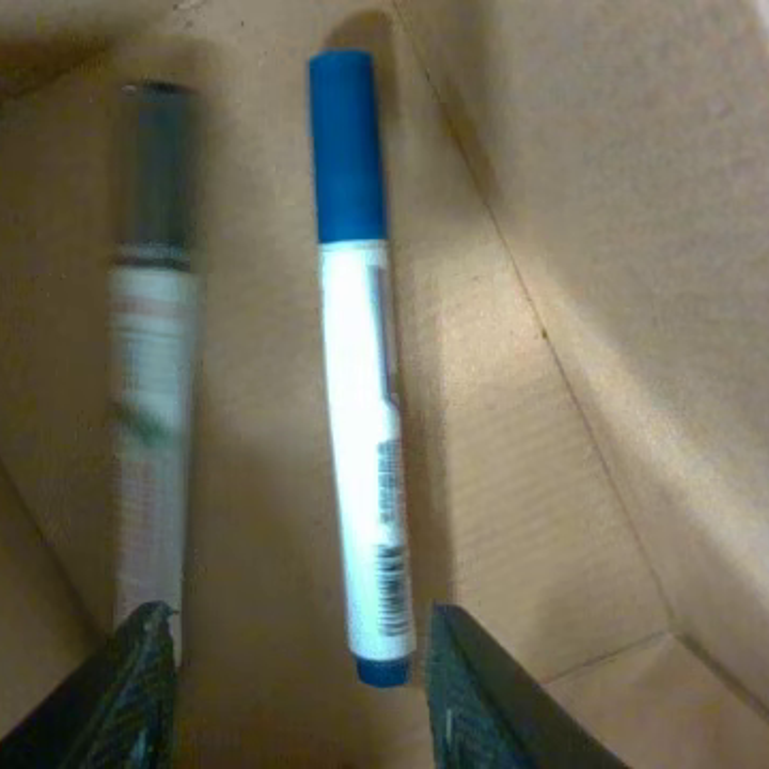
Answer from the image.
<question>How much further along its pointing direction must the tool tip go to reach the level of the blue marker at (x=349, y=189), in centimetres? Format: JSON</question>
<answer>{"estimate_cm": 7.5}</answer>
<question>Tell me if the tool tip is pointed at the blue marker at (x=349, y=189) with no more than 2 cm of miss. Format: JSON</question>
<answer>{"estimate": false}</answer>
